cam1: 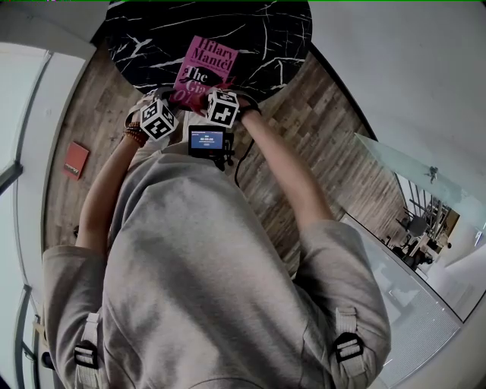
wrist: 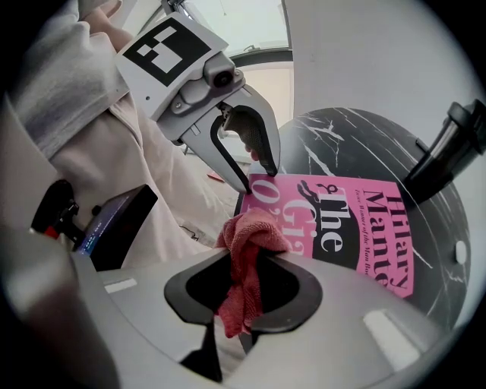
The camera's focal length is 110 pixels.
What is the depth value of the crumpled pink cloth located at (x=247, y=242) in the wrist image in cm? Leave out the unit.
9.4
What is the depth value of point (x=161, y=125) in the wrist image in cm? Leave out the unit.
9.3
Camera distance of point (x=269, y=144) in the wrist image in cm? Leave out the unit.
12.9
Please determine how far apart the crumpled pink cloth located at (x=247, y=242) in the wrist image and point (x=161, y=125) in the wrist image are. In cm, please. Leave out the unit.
14.2
